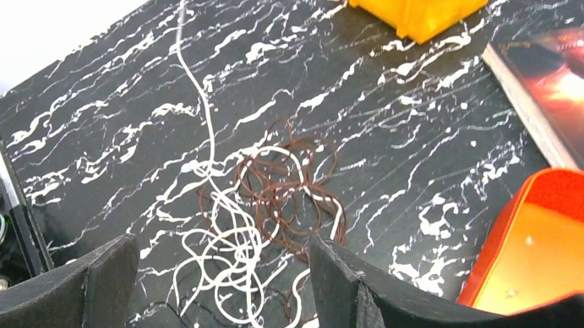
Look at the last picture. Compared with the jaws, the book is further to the right in the image.
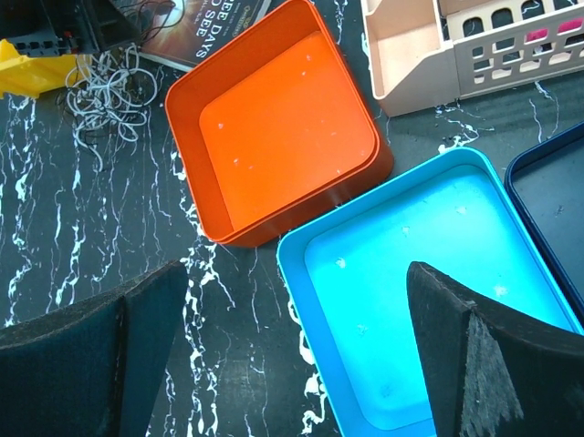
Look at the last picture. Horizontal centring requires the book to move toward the right.
